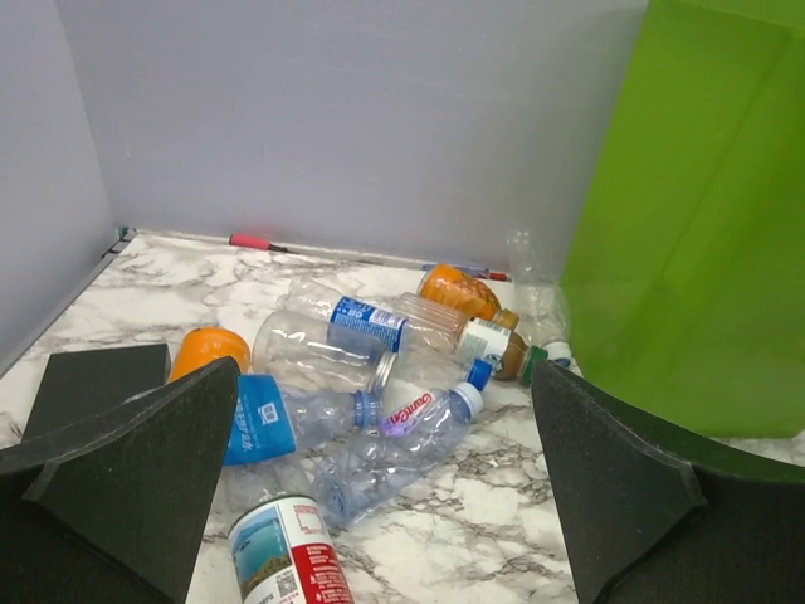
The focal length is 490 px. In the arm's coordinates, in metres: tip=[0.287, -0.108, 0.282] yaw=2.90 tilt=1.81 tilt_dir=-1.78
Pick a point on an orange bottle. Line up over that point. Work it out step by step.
Orange bottle: pixel (448, 286)
Going straight down, the gripper lands: below the image
Gap right in the image ≈ 0.086 m
Gap up in the image ≈ 0.362 m
Image right, in the arm's axes = (cos(yaw), sin(yaw)) = (cos(2.90), sin(2.90)) = (-0.971, 0.239)
Image up, in the arm's axes = (-sin(yaw), cos(yaw)) = (-0.239, -0.971)
Move = gap right × image right + gap up × image up = 0.086 × (-0.971, 0.239) + 0.362 × (-0.239, -0.971) = (-0.170, -0.331) m
Goal = tip + move = (0.287, -0.108) + (-0.170, -0.331) = (0.117, -0.439) m
Length of the move = √((-0.170)² + (-0.331)²) = 0.372 m
Already lined up (within 0.02 m)? 0.372 ≥ 0.02, so no
